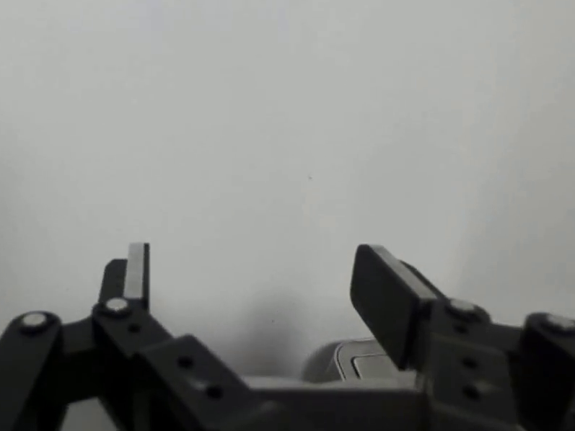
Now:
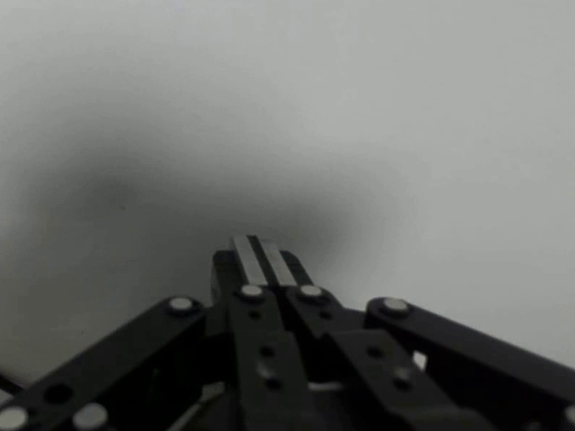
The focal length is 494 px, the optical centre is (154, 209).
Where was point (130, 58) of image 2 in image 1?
[319, 43]
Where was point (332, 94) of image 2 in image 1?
[474, 33]
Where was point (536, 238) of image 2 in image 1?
out of view
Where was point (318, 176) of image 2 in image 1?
[472, 105]
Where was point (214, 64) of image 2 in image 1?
[382, 32]
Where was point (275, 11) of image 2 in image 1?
out of view
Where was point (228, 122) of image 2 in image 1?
[396, 77]
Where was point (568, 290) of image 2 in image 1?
out of view
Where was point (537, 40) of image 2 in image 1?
out of view
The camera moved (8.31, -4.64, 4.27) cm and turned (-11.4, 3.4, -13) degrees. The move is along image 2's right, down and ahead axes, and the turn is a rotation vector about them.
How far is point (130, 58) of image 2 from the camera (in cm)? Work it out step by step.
In image 1: (319, 43)
Lens distortion: small
Without the rotation = (319, 43) rotated by (11.4, -3.4, 13) degrees = (346, -27)
Disparity in x = 346 - 130 = 216 px
Pixels from centre = 346 - 154 = 192 px
Depth = (focal length * move right - pixels from centre * move ahead) / disparity = (494 * 8.31 - 192 * 4.27) / 216 = (4105.14 - 819.84) / 216 = 3285.3 / 216 = 15.2 cm
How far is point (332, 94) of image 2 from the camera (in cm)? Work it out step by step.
In image 1: (474, 33)
Lens distortion: small
Without the rotation = (474, 33) rotated by (11.4, -3.4, 13) degrees = (500, 3)
Disparity in x = 500 - 332 = 168 px
Pixels from centre = 500 - 154 = 346 px
Depth = (focal length * move right - pixels from centre * move ahead) / disparity = (494 * 8.31 - 346 * 4.27) / 168 = (4105.14 - 1477.42) / 168 = 2627.72 / 168 = 15.6 cm
